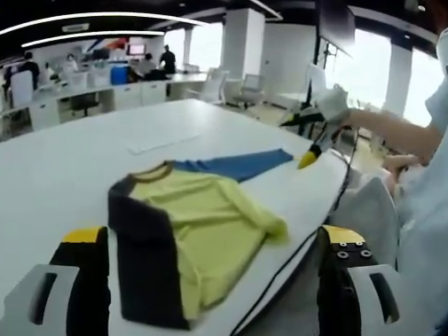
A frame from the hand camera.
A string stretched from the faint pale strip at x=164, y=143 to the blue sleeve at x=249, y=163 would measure 0.32 m.
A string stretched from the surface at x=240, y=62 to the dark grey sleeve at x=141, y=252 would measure 4.63 m.
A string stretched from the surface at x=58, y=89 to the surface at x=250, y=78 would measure 3.63 m.
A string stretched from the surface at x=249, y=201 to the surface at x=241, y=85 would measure 3.84 m.
